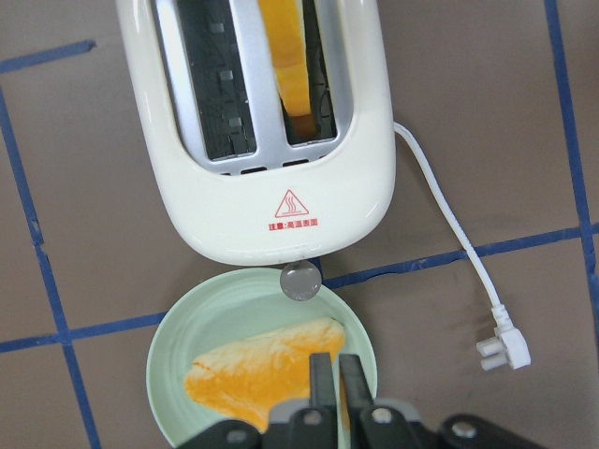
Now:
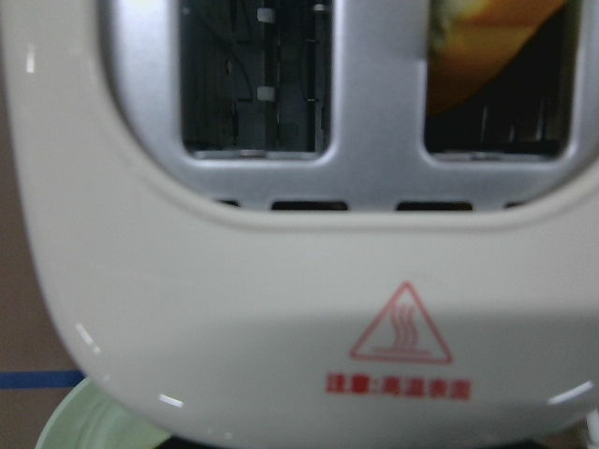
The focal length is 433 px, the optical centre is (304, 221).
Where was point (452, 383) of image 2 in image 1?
[310, 220]
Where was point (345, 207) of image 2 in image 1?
[265, 168]
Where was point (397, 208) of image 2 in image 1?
[282, 165]
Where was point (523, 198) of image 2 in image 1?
[325, 154]
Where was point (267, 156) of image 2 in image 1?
[237, 156]
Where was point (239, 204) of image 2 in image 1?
[230, 174]
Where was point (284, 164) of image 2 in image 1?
[242, 157]
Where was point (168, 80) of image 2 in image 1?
[200, 137]
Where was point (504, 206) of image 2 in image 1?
[319, 158]
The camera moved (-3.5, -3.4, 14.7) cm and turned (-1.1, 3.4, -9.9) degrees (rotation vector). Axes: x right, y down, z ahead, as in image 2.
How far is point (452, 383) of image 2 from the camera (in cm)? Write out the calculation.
Match in image 1: (310, 220)
Lens distortion: small
Without the rotation = (310, 220) rotated by (1.1, -3.4, 9.9) degrees = (285, 211)
Disparity in y = 211 - 383 = -172 px
Pixels from centre = 211 - 221 = -10 px
Depth = (focal length * move down - pixels from centre * move ahead) / disparity = (433 * (-3.4) - (-10) * 14.7) / (-172) = (-1472.2 - (-147)) / (-172) = -1325.2 / (-172) = 7.7 cm
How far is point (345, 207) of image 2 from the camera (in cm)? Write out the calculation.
Match in image 1: (265, 168)
Lens distortion: small
Without the rotation = (265, 168) rotated by (1.1, -3.4, 9.9) degrees = (249, 151)
Disparity in x = 249 - 345 = -96 px
Pixels from centre = 249 - 304 = -55 px
Depth = (focal length * move right - pixels from centre * move ahead) / disparity = (433 * (-3.5) - (-55) * 14.7) / (-96) = (-1515.5 - (-808.5)) / (-96) = -707 / (-96) = 7.4 cm
